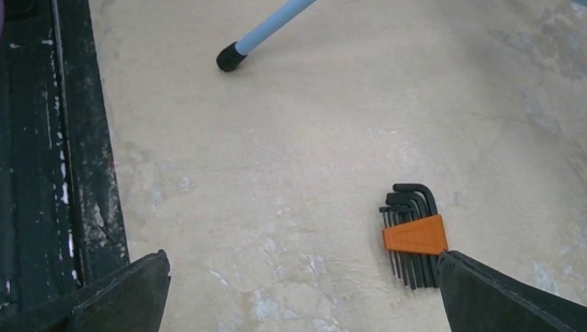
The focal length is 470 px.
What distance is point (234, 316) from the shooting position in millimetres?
339

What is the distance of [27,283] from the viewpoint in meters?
0.352

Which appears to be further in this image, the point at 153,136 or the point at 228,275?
the point at 153,136

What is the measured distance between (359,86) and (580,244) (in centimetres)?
21.7

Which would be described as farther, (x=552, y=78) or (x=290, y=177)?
(x=552, y=78)

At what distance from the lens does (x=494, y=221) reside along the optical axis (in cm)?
35.7

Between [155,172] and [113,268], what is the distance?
0.082m

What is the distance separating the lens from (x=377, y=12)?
0.455 metres

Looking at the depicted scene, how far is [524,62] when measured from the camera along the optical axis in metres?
0.420

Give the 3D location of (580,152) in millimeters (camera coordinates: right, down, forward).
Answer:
(239, -12, 378)

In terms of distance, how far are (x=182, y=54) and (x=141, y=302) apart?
1.177 feet

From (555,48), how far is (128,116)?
39.8 cm

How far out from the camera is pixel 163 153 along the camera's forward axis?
0.399 m

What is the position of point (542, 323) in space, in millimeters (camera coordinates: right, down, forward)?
(45, 28, 83)

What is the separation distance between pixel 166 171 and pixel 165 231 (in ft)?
0.171

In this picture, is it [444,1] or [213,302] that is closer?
[213,302]

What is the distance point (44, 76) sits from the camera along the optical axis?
436mm

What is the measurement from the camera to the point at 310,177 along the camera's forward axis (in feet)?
1.254

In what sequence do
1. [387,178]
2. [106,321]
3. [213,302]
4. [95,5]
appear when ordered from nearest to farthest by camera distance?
[106,321]
[213,302]
[387,178]
[95,5]

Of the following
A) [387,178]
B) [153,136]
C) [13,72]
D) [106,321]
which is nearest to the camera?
[106,321]

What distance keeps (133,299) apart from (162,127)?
31.0 centimetres

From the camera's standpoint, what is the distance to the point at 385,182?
14.82 inches

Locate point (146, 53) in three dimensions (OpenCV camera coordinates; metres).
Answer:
(-0.140, -0.108, 0.448)
